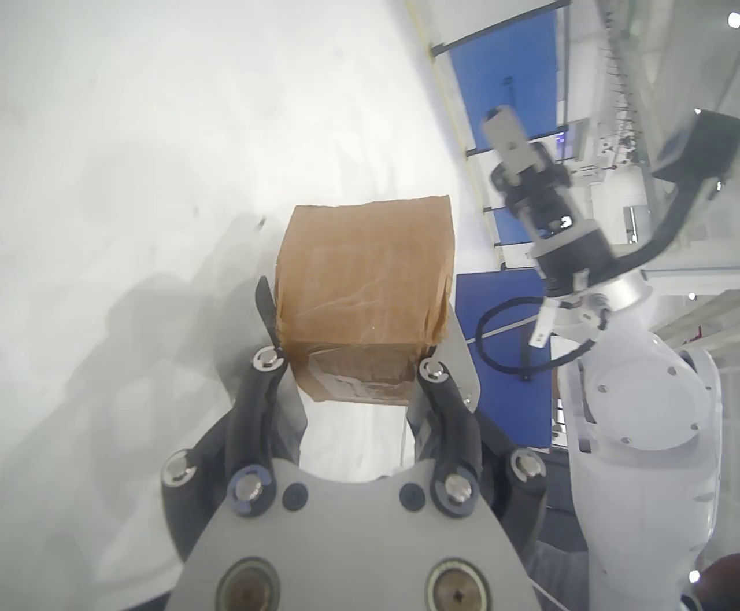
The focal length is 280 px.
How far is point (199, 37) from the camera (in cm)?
14.4
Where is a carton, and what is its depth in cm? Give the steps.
Pixel: (365, 284)
Opposite edges: (275, 292), (449, 302)
Apparent span = sqrt((449 - 275)^2 + (302 - 292)^2) = 174 px
True span: about 7.1 cm
Depth = focal length * true span / apparent span = 280 * 7.1 / 174 = 11.4 cm
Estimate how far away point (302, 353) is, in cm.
11.3
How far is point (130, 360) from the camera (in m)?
0.12
